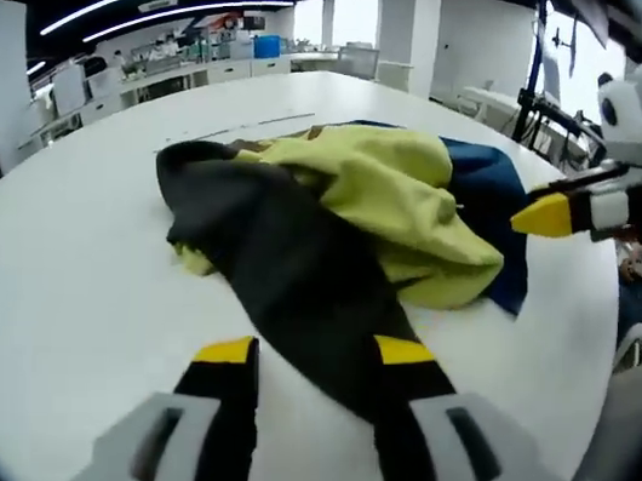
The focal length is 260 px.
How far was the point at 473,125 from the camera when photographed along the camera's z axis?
1.670ft

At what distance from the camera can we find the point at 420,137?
0.558 feet

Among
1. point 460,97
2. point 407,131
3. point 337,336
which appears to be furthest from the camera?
point 460,97

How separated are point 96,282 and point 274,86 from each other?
717mm

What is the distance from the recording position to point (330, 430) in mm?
97

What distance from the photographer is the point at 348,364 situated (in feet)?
0.382

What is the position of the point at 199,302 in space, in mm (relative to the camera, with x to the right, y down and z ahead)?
(-77, 40, 146)

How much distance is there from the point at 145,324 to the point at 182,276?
0.143 ft

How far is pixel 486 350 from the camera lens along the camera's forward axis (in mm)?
126

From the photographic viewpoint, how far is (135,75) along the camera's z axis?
2.816 m

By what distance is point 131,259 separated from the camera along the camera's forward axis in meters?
0.164

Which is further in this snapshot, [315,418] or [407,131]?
[407,131]

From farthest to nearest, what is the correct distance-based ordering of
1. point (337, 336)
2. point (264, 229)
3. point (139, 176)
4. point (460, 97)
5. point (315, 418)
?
point (460, 97) > point (139, 176) > point (264, 229) > point (337, 336) > point (315, 418)

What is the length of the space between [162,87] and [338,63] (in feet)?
6.645

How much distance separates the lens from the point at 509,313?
145mm

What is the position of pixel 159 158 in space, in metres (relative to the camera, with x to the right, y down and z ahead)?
(-0.151, -0.076, 0.195)

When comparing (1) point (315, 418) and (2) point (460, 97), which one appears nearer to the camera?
(1) point (315, 418)

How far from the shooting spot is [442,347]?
129 millimetres

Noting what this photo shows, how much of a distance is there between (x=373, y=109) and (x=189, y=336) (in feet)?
1.717

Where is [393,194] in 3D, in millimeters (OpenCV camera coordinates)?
(40, -25, 134)

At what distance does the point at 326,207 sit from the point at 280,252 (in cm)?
3.8

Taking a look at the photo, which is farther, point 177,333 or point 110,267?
point 110,267

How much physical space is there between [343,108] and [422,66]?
4220mm
